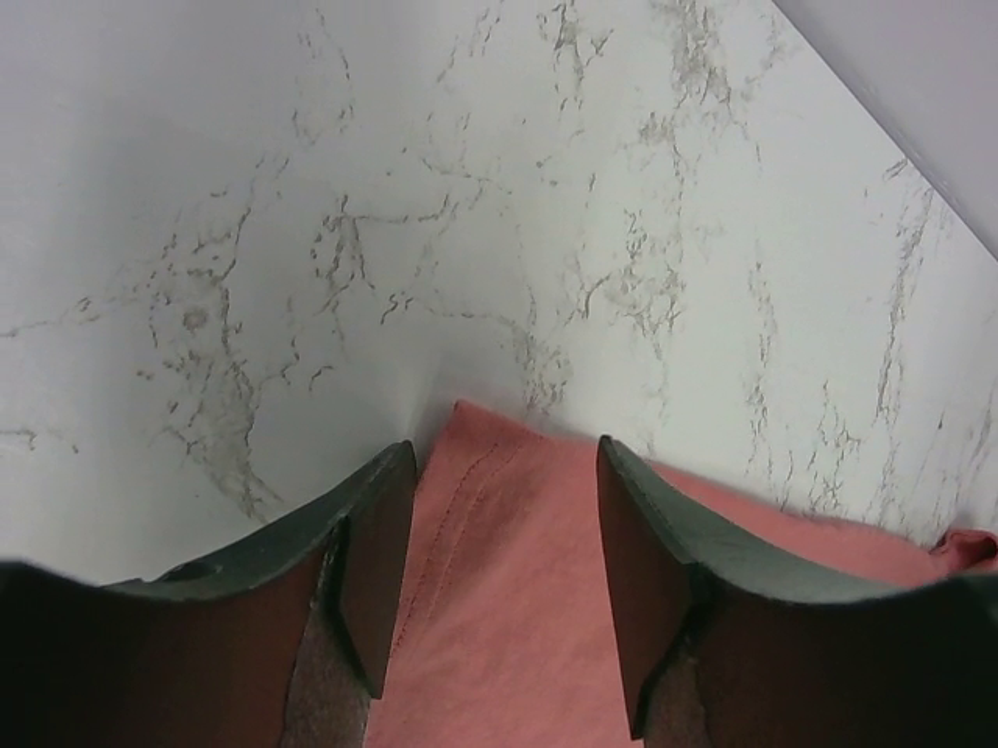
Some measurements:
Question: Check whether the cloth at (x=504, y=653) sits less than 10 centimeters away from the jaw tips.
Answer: Yes

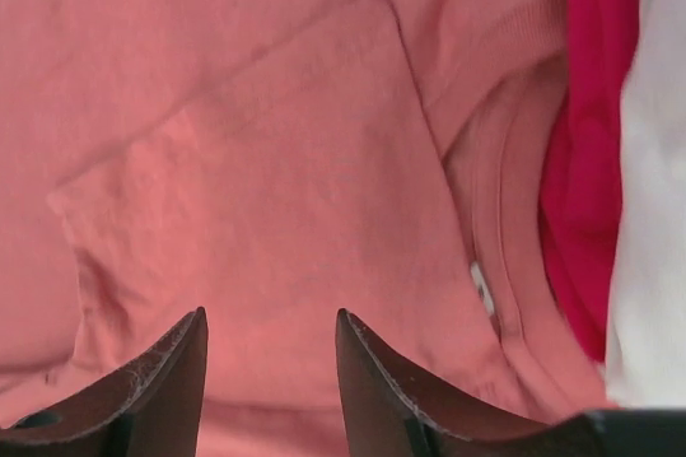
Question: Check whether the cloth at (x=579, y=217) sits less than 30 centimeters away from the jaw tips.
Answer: Yes

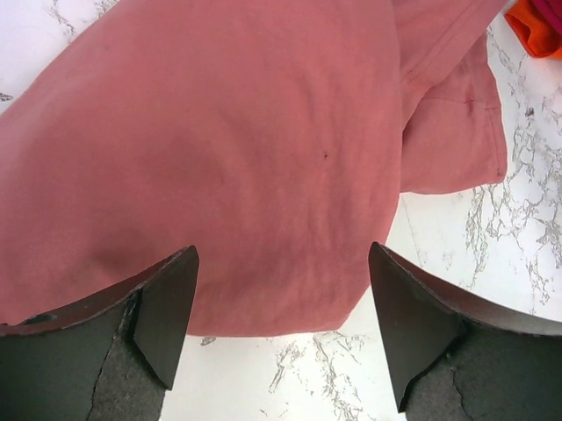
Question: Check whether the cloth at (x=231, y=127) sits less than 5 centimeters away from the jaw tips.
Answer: No

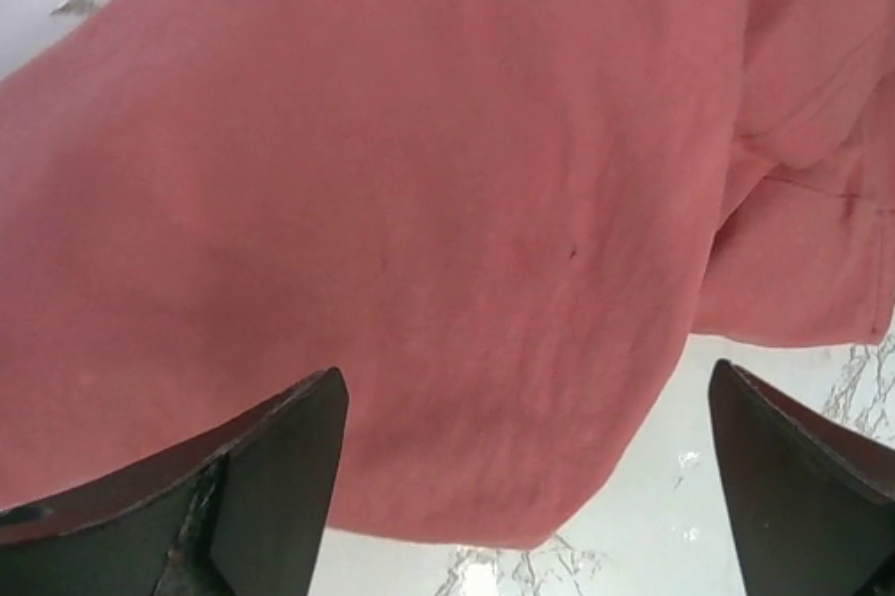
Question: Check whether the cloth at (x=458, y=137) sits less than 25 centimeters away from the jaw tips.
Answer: Yes

